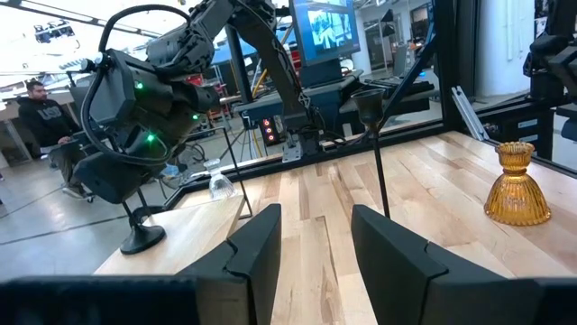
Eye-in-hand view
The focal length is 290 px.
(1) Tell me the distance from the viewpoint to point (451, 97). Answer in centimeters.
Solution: 61.5
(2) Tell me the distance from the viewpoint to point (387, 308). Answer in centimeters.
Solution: 7.7
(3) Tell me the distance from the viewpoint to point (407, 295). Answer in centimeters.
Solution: 6.6
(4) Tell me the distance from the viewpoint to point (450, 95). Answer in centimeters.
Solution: 61.4
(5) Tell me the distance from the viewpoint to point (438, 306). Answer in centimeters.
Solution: 5.5
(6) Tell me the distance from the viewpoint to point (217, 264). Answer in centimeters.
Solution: 6.2
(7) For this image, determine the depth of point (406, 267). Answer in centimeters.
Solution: 6.6
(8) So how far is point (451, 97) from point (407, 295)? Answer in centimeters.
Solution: 65.6
